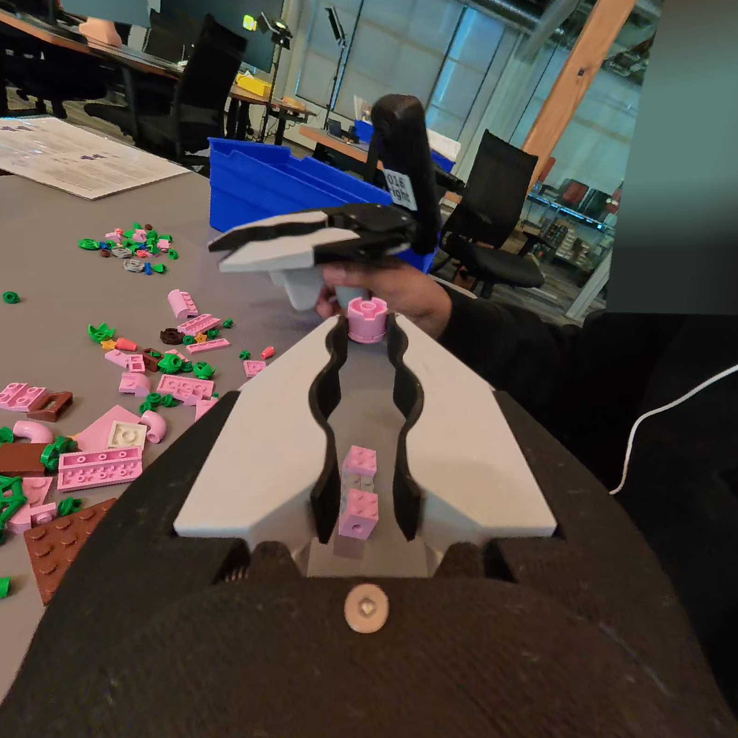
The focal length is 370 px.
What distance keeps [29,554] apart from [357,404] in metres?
0.201

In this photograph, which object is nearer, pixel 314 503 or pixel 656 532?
pixel 314 503

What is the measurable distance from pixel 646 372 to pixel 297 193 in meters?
0.401

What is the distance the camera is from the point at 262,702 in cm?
4.4

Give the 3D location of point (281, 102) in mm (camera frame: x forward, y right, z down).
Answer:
(3766, -904, -2769)

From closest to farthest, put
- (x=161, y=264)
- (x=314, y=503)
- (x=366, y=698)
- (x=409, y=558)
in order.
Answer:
(x=366, y=698) → (x=314, y=503) → (x=409, y=558) → (x=161, y=264)

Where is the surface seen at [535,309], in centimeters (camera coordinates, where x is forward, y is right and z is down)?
(359.0, 162.6, -58.6)

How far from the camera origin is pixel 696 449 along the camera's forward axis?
0.705 ft

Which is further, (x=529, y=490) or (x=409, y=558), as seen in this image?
(x=409, y=558)

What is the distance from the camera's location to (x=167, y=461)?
7.7cm

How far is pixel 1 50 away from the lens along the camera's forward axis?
1689mm

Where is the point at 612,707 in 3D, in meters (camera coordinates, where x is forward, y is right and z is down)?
(0.043, 0.027, 0.038)

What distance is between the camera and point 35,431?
18.3cm

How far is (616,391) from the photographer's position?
1.179 feet

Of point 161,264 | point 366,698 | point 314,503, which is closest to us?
point 366,698

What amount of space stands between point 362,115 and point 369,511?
270.4 centimetres

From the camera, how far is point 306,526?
0.071 metres

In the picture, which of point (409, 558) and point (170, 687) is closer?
point (170, 687)

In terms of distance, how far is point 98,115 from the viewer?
1.868 metres

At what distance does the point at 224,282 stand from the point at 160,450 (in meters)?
0.219

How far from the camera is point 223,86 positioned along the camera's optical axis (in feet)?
6.525
